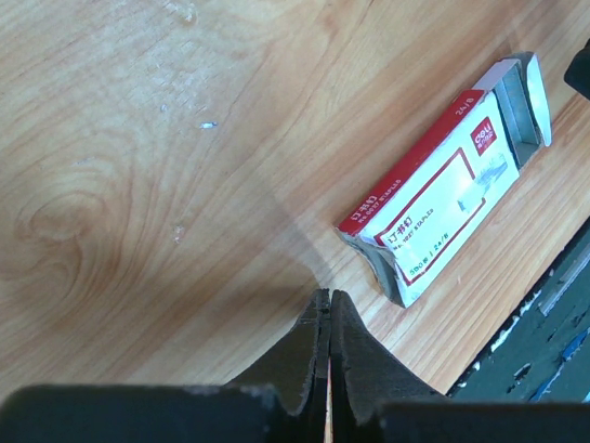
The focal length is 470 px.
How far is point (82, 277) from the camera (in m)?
0.11
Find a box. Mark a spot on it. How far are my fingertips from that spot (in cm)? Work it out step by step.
Where the fingertips would meet: at (328, 299), depth ≈ 14.9 cm
Box: at (411, 223), depth ≈ 15.0 cm
Forward = object depth - fingertip depth = 15.0 - 14.9 = 0.1 cm
Right of the fingertips ≈ 2.7 cm
Down from the fingertips ≈ -2.4 cm
Straight-line distance = √(forward² + right² + down²) = √(0.1² + 2.7² + (-2.4)²) = 3.6 cm
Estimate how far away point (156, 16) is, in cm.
10.2
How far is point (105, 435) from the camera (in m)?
0.03
